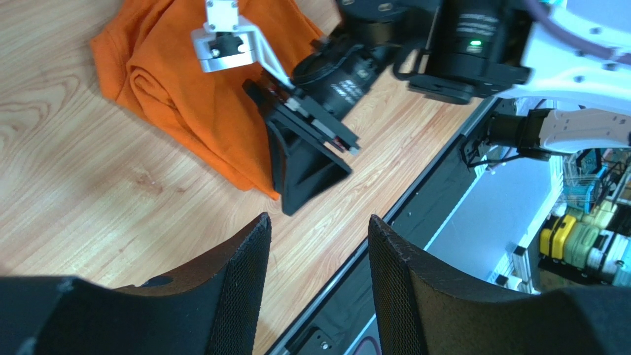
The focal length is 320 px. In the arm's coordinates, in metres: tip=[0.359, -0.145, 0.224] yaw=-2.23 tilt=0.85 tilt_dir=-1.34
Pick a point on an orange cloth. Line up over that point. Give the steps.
Orange cloth: pixel (193, 102)
Spot straight below the gripper: (197, 156)
Error right in the picture ≈ -0.002 m
Error up in the picture ≈ 0.050 m
Picture right, in the arm's axes = (cos(yaw), sin(yaw)) = (cos(-2.23), sin(-2.23)) = (-0.612, -0.790)
Picture up, in the arm's axes = (-sin(yaw), cos(yaw)) = (0.790, -0.612)
Move = error right × picture right + error up × picture up = -0.002 × (-0.612, -0.790) + 0.050 × (0.790, -0.612) = (0.041, -0.029) m
New position = tip + move = (0.359, -0.145) + (0.041, -0.029) = (0.400, -0.174) m
Length of the move = √(0.041² + (-0.029)²) = 0.050 m
Lined up to begin with (within 0.02 m)? 0.050 ≥ 0.02, so no
